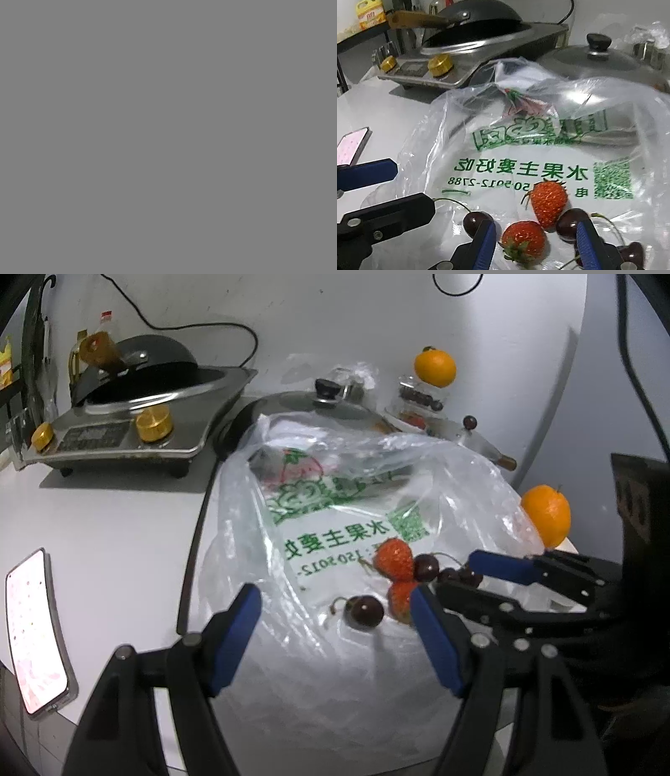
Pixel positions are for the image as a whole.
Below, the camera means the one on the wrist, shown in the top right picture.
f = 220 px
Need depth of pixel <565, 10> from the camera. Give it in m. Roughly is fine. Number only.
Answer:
0.57
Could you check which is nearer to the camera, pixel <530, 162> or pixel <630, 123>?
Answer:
pixel <630, 123>
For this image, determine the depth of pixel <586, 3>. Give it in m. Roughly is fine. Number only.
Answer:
0.52
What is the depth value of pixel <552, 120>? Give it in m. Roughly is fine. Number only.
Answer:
0.27
